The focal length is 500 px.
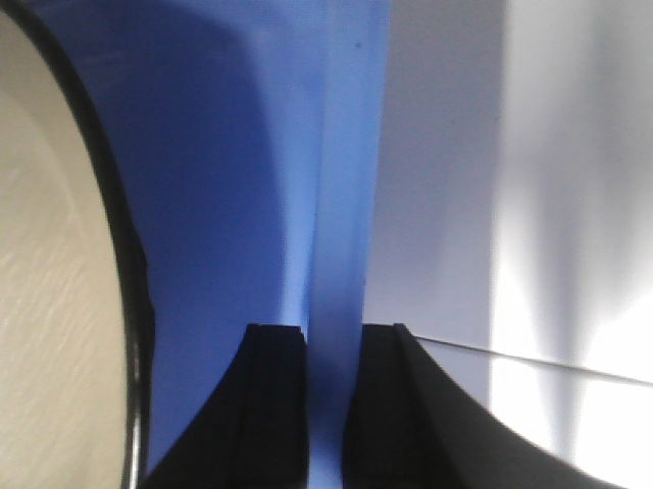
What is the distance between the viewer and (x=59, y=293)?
0.149m

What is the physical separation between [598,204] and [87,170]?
0.162m

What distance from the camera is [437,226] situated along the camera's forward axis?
7.96 inches

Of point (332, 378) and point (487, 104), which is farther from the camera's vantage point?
point (487, 104)

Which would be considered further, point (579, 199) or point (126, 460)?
point (579, 199)

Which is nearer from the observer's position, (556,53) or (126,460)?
(126,460)

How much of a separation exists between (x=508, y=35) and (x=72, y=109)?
0.154 meters

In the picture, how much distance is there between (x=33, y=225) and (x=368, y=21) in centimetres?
12.3

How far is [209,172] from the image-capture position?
0.647ft

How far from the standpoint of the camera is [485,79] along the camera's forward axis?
192 millimetres

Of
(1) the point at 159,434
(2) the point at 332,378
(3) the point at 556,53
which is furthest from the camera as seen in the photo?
(3) the point at 556,53

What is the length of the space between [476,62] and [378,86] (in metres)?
0.125

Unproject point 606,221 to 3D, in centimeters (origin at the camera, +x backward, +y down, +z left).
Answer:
(-17.6, -0.2, -9.7)

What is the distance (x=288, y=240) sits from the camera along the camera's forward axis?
19.3 cm

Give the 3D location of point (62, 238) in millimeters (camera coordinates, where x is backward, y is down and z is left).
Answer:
(-150, 3, 77)

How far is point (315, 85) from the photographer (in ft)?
0.610

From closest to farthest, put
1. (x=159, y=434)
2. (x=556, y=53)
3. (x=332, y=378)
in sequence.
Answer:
(x=332, y=378), (x=159, y=434), (x=556, y=53)

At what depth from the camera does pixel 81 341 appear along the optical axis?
5.73 inches

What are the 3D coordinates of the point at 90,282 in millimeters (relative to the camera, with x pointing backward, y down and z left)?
(-145, 16, 67)

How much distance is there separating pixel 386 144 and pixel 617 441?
0.141m

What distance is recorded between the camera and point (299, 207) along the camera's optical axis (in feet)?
0.624

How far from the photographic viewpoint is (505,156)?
18.9 centimetres

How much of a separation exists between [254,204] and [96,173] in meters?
0.103
